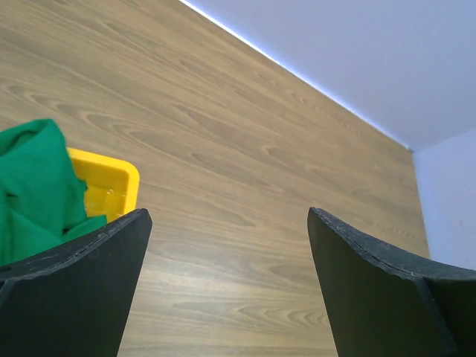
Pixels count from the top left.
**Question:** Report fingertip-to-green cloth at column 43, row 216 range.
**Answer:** roughly 17.5 centimeters

